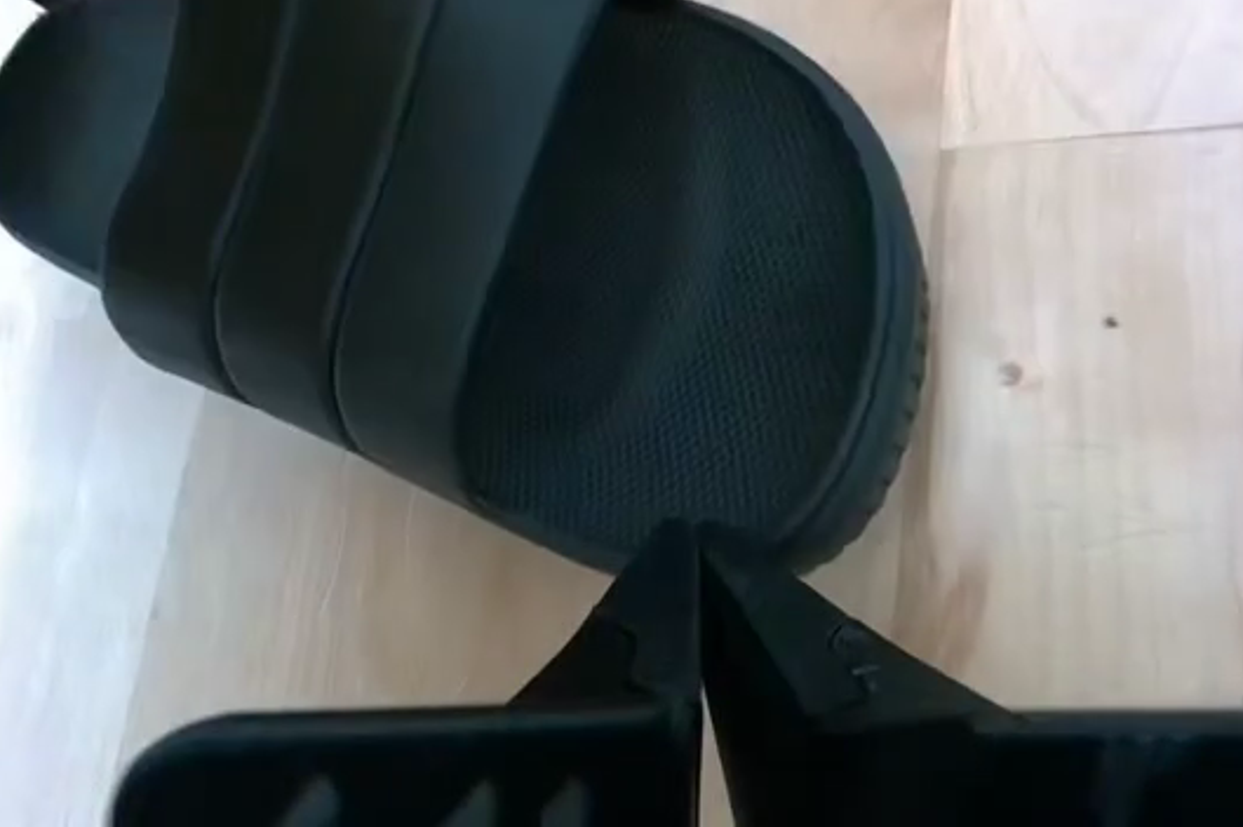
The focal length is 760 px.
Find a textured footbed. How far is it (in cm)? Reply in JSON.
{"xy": [661, 388], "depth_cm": 13.0}
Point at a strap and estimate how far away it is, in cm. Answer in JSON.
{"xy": [511, 29], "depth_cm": 12.5}
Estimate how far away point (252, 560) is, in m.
0.196
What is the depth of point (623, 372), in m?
0.132
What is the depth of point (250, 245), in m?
0.137
